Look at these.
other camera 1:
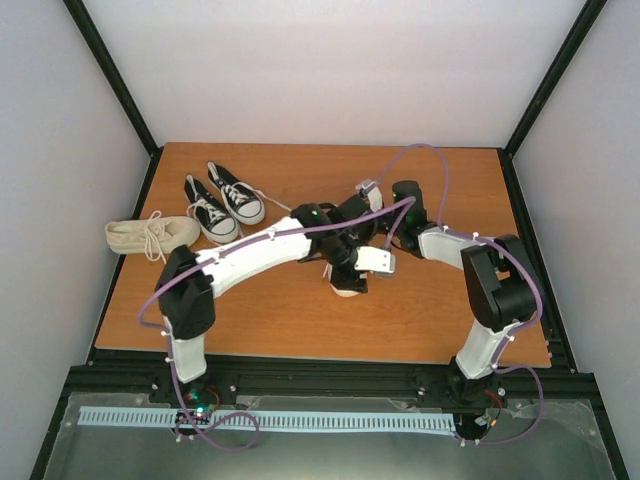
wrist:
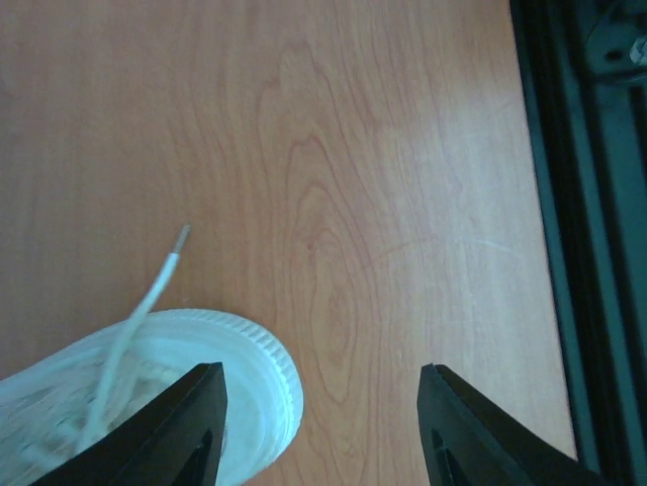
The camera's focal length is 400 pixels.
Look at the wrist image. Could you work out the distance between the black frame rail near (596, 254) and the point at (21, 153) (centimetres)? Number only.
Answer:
36.0
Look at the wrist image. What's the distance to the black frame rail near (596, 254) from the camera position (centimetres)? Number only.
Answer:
23.8
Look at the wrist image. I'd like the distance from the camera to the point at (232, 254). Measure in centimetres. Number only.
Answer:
24.0
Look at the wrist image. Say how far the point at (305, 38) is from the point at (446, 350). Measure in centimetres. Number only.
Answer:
21.1
